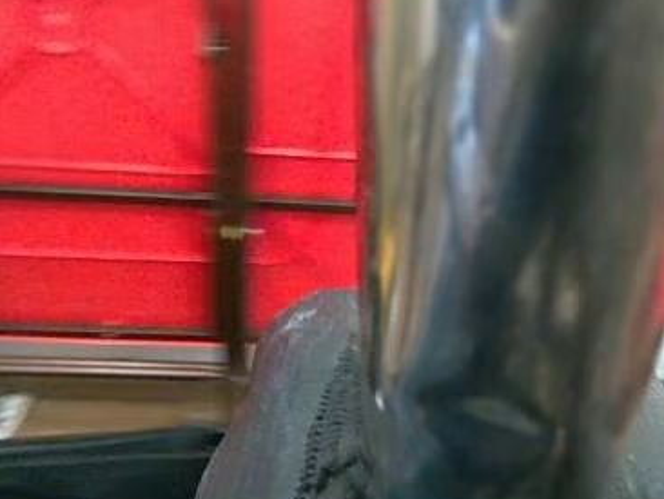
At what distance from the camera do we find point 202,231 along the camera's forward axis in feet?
2.96

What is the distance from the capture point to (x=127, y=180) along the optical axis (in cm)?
85.1

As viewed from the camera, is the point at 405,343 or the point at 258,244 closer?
the point at 405,343

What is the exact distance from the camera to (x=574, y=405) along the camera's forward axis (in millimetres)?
64

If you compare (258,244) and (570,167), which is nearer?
(570,167)

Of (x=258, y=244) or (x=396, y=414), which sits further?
(x=258, y=244)

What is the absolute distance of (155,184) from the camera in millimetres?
855

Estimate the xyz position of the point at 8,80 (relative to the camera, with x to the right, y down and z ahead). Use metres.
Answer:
(-0.343, -0.179, 0.774)

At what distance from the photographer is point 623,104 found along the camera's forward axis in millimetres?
51

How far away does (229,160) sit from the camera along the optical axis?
2.606 ft

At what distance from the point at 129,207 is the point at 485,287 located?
0.85 m

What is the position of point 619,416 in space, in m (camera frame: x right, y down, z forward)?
(0.025, 0.014, 0.065)

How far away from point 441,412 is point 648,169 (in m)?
0.03

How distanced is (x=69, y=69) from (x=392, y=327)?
78.3 centimetres

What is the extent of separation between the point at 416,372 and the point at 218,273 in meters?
0.82

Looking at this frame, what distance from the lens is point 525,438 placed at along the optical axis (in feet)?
0.21

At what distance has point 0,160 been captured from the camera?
0.83 meters

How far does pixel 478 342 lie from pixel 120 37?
0.76m

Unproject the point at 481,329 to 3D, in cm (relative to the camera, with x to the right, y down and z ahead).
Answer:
(1.2, 0.6, 6.1)

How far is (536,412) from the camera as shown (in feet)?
0.21
